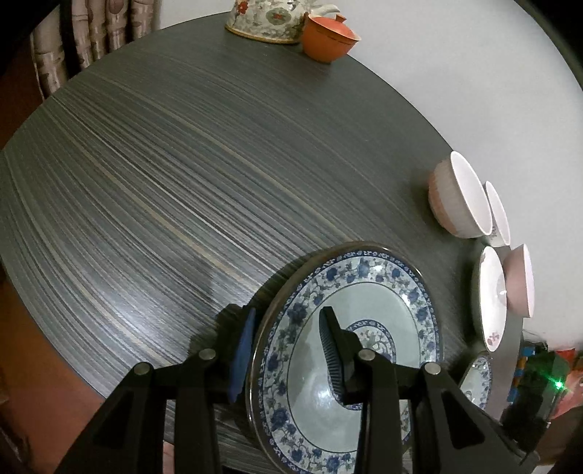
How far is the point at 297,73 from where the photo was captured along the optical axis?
0.744 feet

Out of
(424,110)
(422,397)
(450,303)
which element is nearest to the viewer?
(422,397)

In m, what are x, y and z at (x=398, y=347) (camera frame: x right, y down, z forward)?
(0.097, 0.086, 0.170)

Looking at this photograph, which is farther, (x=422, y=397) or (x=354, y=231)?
(x=354, y=231)

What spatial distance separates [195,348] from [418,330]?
19.1cm

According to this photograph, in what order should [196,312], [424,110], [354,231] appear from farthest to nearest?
1. [424,110]
2. [354,231]
3. [196,312]

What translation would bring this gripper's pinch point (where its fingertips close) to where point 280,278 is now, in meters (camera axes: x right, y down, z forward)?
(-0.006, -0.016, 0.025)

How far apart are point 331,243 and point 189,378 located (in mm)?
141

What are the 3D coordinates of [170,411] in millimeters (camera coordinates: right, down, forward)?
(-77, 104, 102)

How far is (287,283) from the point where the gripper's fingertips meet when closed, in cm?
1.6

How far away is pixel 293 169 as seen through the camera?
182mm

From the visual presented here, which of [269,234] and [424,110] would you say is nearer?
[269,234]

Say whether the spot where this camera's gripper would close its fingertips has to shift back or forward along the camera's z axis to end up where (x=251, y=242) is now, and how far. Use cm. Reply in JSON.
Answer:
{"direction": "forward", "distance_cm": 2.3}

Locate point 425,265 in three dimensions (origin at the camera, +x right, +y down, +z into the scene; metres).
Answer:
(0.149, 0.016, 0.216)

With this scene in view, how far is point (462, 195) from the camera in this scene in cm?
17.9

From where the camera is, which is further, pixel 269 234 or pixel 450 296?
pixel 450 296

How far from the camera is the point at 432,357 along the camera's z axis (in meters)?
0.17

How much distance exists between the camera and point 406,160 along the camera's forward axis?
0.833 feet

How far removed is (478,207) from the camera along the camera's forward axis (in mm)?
230

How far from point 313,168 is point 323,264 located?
0.302ft

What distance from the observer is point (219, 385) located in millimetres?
66

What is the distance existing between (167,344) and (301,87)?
290mm

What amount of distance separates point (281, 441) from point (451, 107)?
0.55 meters

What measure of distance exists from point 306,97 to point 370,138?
0.09 meters

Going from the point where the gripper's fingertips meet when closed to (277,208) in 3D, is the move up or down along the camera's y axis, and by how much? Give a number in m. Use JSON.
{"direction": "up", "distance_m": 0.066}

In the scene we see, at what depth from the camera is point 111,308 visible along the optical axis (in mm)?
108

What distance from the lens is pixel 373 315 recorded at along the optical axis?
0.17 m
